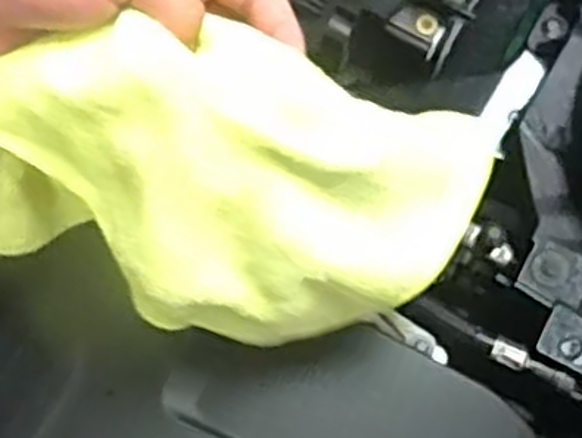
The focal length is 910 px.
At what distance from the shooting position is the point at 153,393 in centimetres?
50.5

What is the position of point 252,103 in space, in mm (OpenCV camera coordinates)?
(-14, -43, 349)

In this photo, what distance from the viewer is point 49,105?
0.365m

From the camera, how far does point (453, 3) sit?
1.807 ft

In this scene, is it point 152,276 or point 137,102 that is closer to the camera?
point 137,102

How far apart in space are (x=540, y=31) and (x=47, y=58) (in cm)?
36.1

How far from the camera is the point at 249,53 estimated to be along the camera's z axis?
1.176 feet

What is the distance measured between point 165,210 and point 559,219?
0.272 metres

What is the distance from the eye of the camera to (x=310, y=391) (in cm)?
50.7

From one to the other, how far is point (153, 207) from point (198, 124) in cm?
5.0

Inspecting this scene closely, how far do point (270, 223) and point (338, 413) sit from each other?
170 mm

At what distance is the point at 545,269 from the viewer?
53.4 cm

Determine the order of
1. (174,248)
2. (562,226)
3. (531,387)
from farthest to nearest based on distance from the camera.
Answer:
(531,387) → (562,226) → (174,248)

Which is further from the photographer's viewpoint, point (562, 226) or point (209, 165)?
point (562, 226)

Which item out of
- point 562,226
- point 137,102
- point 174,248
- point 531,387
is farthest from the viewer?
point 531,387

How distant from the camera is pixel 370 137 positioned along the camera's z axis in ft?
1.211

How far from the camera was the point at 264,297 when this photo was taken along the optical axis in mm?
408

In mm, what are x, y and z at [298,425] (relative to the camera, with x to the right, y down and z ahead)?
(4, 114, 501)

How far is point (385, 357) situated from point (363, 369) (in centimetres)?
1.4

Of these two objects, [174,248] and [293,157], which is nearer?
[293,157]

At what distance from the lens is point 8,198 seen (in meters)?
0.429

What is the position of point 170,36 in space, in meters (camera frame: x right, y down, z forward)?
(-0.046, -0.069, 0.349)

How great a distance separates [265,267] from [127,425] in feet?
0.536
